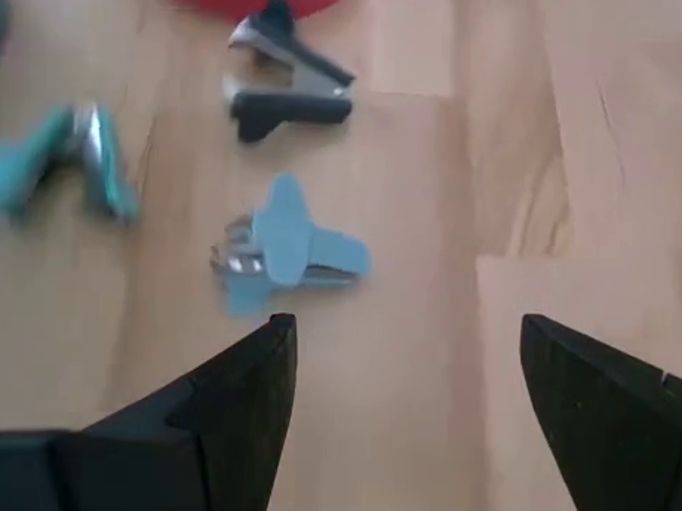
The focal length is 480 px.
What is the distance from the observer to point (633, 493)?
6.6 cm

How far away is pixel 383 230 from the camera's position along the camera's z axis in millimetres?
201

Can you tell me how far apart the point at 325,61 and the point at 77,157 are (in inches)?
4.16

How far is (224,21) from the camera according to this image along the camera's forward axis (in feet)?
0.752

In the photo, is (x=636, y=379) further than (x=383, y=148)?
No

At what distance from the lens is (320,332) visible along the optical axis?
185mm

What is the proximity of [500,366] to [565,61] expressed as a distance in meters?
0.163

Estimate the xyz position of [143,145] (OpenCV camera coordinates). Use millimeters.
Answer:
(-82, -46, 205)

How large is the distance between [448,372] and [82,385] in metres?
0.133

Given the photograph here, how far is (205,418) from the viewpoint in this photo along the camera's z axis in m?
0.063

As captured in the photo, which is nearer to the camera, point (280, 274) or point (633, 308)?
point (280, 274)

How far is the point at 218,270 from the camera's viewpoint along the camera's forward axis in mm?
187

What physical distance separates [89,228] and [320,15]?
145mm

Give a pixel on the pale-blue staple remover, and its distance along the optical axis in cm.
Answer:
(280,259), 14.9 cm

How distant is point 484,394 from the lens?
0.596 feet

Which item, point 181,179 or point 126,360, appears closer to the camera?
point 126,360

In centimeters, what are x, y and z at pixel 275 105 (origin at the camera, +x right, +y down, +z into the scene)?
(-2.6, -6.0, 19.3)

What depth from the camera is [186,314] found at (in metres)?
0.183
